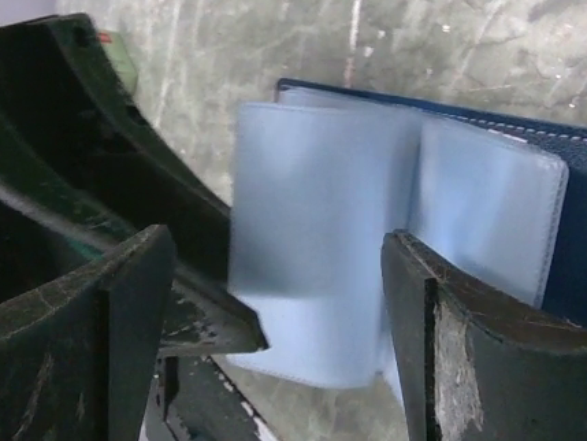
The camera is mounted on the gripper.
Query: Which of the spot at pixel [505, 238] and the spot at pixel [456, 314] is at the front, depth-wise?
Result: The spot at pixel [456, 314]
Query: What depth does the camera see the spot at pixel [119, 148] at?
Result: Approximately 18.8 centimeters
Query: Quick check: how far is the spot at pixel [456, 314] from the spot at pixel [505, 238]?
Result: Approximately 5.0 centimeters
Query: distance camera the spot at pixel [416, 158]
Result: Approximately 16.1 centimeters
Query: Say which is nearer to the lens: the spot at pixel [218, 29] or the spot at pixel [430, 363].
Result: The spot at pixel [430, 363]
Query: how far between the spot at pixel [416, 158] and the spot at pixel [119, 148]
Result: Approximately 10.2 centimeters
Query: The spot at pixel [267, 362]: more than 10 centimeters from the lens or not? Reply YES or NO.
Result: YES
